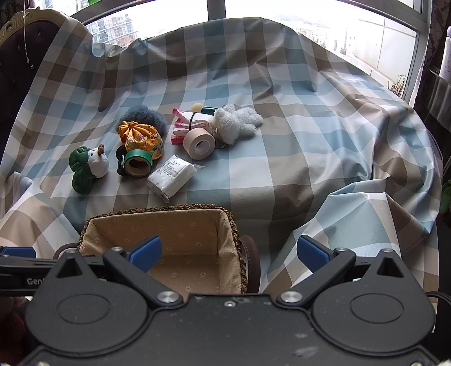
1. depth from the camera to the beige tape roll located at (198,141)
About 32.2 cm
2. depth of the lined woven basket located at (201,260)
About 31.8 cm
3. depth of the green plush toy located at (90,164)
About 29.8 cm
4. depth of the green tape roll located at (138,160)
About 32.1 cm
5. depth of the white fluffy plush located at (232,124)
About 34.9 cm
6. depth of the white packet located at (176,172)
About 29.3 cm
